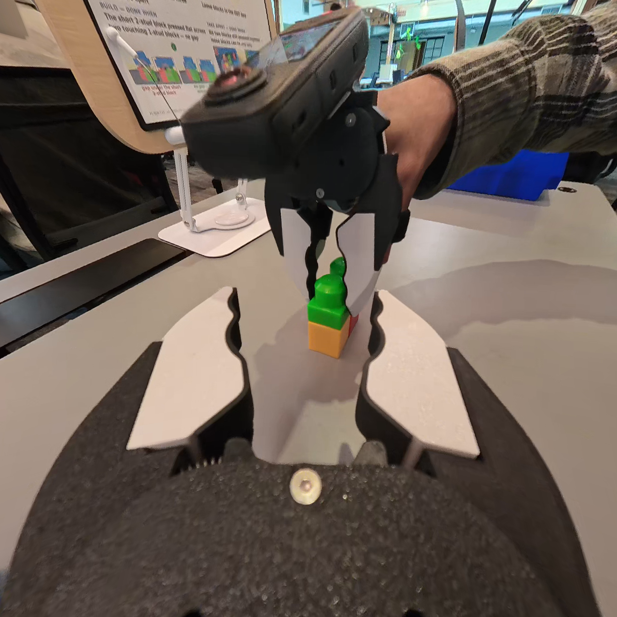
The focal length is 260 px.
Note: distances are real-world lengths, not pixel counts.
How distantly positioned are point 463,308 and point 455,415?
0.270m

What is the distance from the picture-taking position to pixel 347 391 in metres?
0.222

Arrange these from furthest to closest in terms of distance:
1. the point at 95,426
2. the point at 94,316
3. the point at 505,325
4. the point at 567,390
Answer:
the point at 94,316 → the point at 505,325 → the point at 567,390 → the point at 95,426

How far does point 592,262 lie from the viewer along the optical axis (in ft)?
1.184

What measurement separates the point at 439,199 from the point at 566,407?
475mm

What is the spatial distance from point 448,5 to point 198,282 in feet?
23.475

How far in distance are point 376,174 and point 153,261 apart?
36.3cm

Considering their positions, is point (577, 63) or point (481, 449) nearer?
point (481, 449)

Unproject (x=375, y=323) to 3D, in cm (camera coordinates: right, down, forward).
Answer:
(2.6, 0.6, 10.1)

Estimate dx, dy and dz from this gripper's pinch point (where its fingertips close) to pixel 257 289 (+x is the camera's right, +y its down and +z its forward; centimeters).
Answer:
(-6.5, -1.5, 19.0)

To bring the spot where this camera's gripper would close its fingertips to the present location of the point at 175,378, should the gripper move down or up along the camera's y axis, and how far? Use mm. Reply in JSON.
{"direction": "down", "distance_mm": 30}

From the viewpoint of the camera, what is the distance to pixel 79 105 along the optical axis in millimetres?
670

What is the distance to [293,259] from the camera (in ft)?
0.695

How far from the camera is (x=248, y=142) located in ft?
0.289

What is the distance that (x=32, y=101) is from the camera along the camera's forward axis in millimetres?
623

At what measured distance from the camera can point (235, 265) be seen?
0.379 meters

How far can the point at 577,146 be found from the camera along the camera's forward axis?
21.3cm

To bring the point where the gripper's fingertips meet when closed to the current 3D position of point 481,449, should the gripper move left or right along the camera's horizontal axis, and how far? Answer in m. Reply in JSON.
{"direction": "right", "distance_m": 0.041}

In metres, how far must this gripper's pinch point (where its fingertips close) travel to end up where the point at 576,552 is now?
0.121

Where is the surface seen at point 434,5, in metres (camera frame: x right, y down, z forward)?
(2.240, -5.385, 4.597)

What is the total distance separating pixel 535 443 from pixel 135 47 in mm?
502

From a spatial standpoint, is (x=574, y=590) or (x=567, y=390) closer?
(x=574, y=590)

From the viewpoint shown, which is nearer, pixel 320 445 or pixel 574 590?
pixel 574 590

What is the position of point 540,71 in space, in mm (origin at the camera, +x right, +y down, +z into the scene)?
(147, -150, 164)

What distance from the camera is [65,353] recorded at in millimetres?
260

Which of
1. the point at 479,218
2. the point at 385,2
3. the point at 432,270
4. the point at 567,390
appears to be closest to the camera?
the point at 567,390

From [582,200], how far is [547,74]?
0.554 meters
